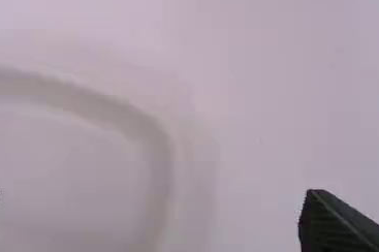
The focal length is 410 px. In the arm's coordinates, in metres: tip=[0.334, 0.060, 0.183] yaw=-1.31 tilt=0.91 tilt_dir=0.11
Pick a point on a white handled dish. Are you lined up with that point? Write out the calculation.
White handled dish: at (27, 125)
Where the gripper would land if it went straight down: (94, 244)
Error right in the picture ≈ -0.057 m
Error up in the picture ≈ 0.085 m
Picture right, in the arm's axes = (cos(yaw), sin(yaw)) = (cos(-1.31), sin(-1.31)) = (0.258, -0.966)
Picture up, in the arm's axes = (-sin(yaw), cos(yaw)) = (0.966, 0.258)
Move = error right × picture right + error up × picture up = -0.057 × (0.258, -0.966) + 0.085 × (0.966, 0.258) = (0.067, 0.077) m
Target = tip + move = (0.334, 0.060) + (0.067, 0.077) = (0.401, 0.137) m
Length of the move = √(0.067² + 0.077²) = 0.102 m
Lined up (within 0.02 m)? 0.102 ≥ 0.02, so no
